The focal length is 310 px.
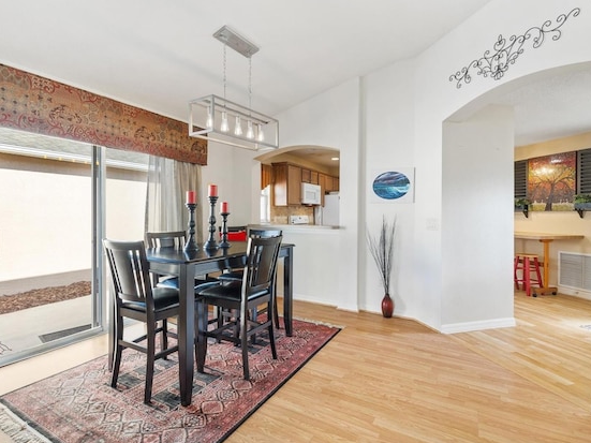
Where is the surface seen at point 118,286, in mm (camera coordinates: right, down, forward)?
(-1241, 457, 2110)

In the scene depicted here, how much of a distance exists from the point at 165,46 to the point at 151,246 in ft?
5.91

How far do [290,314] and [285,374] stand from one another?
783mm

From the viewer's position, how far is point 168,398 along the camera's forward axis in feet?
6.61

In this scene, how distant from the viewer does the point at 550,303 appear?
4.37 metres

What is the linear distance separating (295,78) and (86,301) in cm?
339

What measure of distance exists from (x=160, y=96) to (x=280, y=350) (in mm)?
2859

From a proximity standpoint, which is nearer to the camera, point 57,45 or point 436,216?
point 57,45

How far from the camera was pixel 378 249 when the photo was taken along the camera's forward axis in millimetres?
3840

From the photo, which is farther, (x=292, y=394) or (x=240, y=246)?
(x=240, y=246)

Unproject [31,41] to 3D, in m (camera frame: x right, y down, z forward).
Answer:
(-1.92, -1.31, 2.16)

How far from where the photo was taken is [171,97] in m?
3.29

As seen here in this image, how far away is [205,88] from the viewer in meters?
3.32

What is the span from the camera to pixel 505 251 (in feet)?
11.2

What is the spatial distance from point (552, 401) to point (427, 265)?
1532mm

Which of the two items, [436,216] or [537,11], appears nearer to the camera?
[537,11]

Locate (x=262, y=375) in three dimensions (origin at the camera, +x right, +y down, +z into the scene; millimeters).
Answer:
(-254, 1165, 2312)

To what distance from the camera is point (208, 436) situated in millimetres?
1674

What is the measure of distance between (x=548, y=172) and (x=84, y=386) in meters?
6.61

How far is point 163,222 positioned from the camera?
11.7ft

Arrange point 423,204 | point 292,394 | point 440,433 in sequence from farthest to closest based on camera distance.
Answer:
point 423,204, point 292,394, point 440,433

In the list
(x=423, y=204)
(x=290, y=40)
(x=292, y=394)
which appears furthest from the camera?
(x=423, y=204)

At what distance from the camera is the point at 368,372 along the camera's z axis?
239 centimetres
